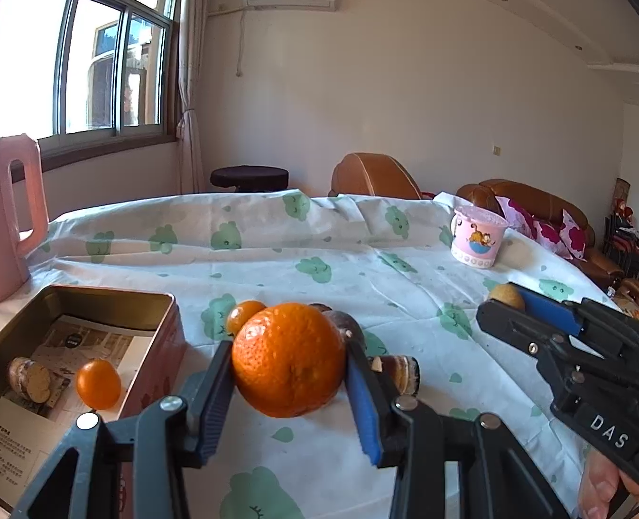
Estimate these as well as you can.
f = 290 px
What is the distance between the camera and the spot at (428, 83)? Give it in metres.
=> 2.12 meters
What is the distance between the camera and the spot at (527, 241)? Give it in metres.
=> 0.45 meters
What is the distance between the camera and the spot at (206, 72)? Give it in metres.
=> 2.02 meters
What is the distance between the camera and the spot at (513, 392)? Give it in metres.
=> 0.19 meters
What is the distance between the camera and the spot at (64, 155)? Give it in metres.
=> 0.88 meters
